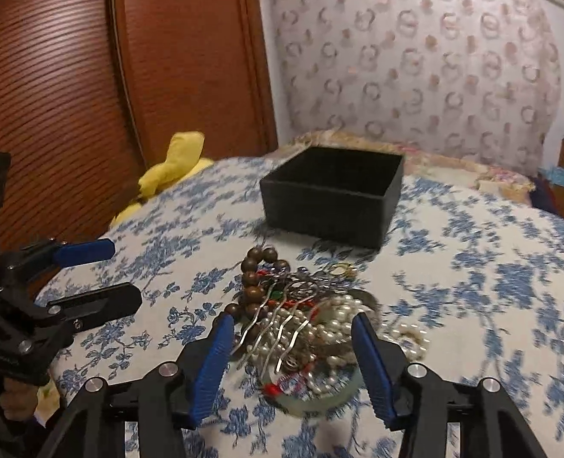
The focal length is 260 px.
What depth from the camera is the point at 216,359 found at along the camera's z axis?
0.274 feet

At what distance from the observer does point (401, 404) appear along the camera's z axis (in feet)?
0.183

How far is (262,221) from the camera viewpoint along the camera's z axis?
0.315 m

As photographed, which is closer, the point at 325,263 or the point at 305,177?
the point at 325,263

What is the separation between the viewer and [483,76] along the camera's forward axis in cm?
123.1

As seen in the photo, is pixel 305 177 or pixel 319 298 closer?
pixel 319 298

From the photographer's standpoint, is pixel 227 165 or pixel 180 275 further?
pixel 227 165

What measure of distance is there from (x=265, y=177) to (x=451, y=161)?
49.14 inches

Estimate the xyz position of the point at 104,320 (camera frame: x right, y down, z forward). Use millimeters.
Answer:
(-89, 43, 104)

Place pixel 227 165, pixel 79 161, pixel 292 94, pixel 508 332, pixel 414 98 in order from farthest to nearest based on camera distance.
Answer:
pixel 292 94 → pixel 414 98 → pixel 79 161 → pixel 227 165 → pixel 508 332

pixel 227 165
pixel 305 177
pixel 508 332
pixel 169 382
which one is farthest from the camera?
pixel 227 165

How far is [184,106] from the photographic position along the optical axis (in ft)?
3.084

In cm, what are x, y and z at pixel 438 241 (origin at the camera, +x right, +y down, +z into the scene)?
(16.1, 1.0, 23.8)

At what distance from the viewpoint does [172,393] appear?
61 millimetres

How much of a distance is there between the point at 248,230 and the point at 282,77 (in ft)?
7.434

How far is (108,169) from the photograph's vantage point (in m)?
0.764

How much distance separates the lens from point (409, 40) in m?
1.405

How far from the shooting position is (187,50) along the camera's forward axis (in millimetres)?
856

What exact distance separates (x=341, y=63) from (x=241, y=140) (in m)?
1.215

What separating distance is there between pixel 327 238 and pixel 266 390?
0.162 m

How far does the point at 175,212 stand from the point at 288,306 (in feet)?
0.897

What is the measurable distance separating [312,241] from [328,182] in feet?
0.411

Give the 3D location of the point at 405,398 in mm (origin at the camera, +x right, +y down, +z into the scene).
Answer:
(35, 48, 58)
